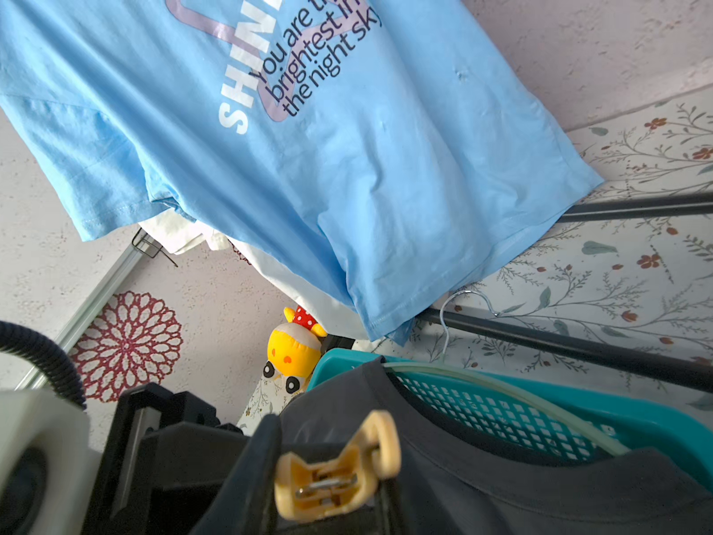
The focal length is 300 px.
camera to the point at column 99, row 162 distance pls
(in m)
Approximately 0.28 m.
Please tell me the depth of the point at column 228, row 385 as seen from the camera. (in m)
The camera is 0.71 m from the point at column 228, row 385.
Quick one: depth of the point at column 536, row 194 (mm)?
393 mm.
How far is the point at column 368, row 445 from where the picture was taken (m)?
It's about 0.08 m away.
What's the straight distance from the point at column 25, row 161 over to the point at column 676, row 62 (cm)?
The distance is about 99 cm.
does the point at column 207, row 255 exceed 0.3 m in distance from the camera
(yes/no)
yes
